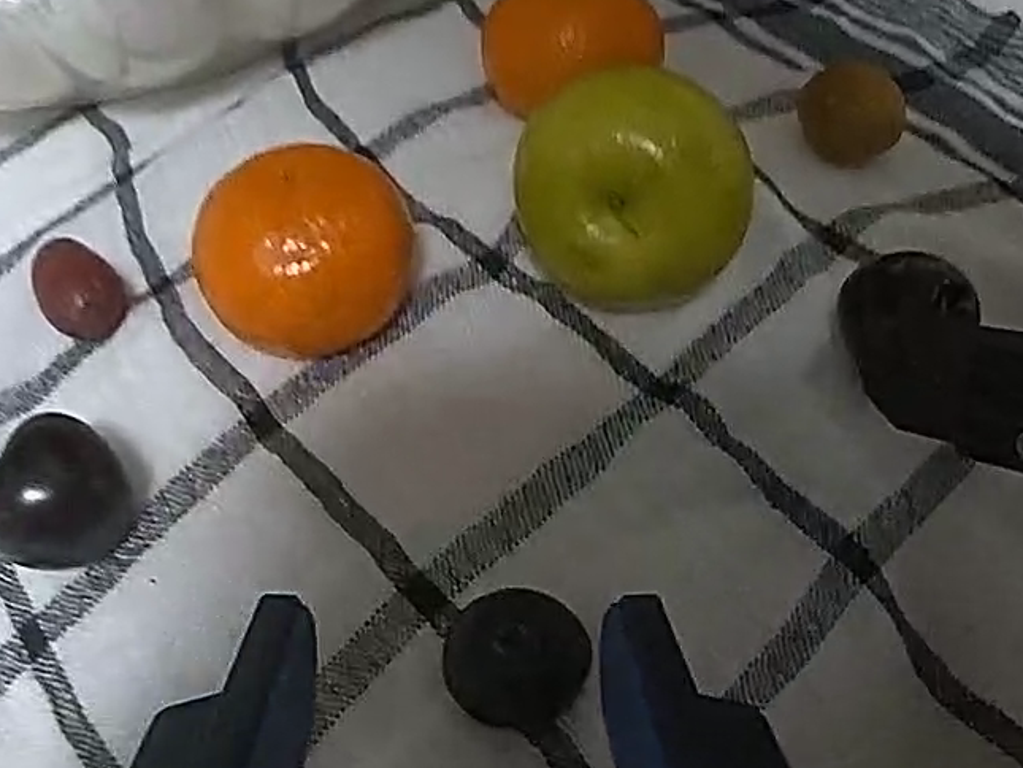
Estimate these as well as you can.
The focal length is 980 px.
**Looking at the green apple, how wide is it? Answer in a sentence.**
Measured across, the green apple comes to 0.045 m.

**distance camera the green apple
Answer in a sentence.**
The distance between the lens and the green apple is 0.172 m.

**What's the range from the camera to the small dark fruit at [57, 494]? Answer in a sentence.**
From the look of it, the small dark fruit at [57, 494] is 0.159 m from the camera.

